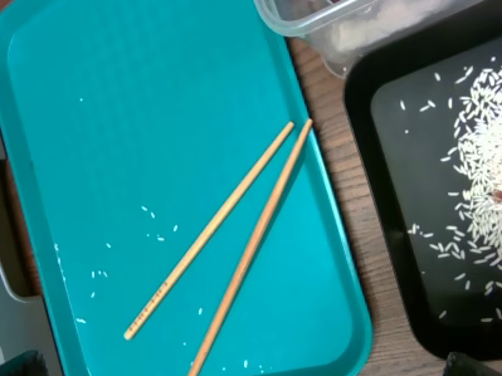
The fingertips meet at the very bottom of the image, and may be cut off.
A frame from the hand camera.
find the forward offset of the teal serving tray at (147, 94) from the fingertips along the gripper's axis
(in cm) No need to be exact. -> approx. 29 centimeters
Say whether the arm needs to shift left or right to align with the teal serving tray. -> left
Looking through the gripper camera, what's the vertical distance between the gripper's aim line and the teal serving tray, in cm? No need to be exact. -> up 3 centimeters
